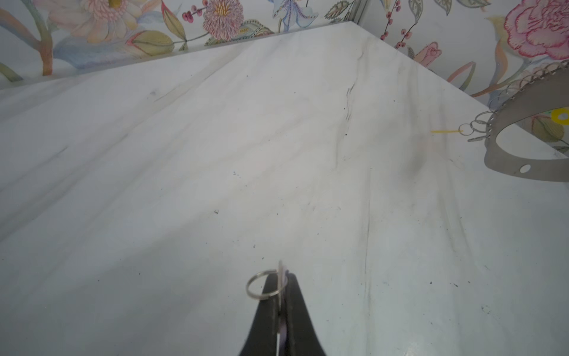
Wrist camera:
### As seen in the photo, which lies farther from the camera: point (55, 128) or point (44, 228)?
Probably point (55, 128).

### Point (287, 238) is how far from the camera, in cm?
Approximately 21.0 centimetres.

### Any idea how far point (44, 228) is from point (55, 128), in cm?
I'd say 12.1 centimetres.

